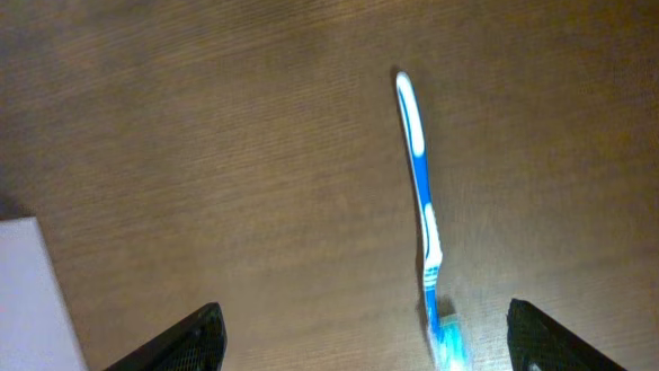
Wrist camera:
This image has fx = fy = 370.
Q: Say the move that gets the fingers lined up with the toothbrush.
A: 5.6 cm right / 11.2 cm down
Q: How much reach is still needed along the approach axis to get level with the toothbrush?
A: Approx. 9.0 cm
